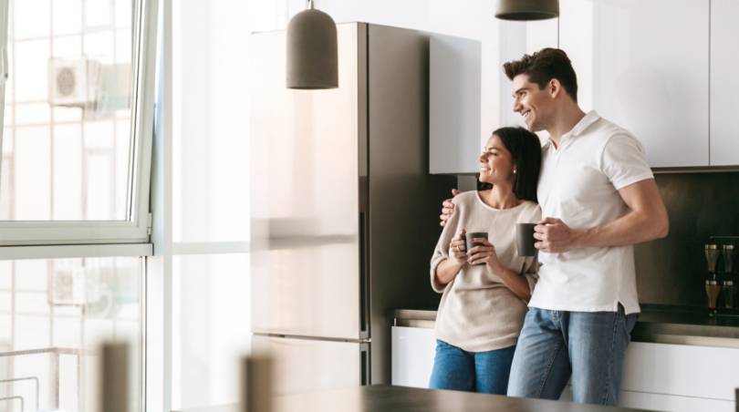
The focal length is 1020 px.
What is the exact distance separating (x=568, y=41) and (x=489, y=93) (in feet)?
1.18

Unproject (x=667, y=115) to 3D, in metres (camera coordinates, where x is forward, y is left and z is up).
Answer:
(3.31, -0.96, 0.29)

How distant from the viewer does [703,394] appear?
2.95 m

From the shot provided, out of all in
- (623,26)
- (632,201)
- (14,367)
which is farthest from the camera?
(14,367)

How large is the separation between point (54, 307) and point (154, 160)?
2.46 feet

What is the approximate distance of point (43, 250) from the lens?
3.93 metres

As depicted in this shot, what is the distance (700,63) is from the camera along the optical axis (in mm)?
3252

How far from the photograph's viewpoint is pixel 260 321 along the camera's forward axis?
388 cm

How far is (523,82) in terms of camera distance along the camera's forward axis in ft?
10.2

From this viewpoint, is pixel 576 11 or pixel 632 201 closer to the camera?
pixel 632 201

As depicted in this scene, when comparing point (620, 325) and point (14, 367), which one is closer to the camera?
point (620, 325)

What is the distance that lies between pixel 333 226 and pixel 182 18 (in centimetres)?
164

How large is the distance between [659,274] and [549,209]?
33.6 inches

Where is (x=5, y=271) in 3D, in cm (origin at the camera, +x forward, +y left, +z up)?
(406, 145, -26)

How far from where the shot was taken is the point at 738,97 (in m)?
3.18

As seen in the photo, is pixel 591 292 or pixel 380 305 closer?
pixel 591 292

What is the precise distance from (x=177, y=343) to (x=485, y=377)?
6.79 feet

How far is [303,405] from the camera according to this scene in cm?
177

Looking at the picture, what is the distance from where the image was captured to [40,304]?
425 cm

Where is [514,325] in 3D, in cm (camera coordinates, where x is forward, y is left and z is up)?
(321, -45, -38)

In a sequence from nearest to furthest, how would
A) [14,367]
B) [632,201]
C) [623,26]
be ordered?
[632,201] → [623,26] → [14,367]

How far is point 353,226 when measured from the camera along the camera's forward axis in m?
3.66

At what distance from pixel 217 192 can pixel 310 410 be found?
340 centimetres
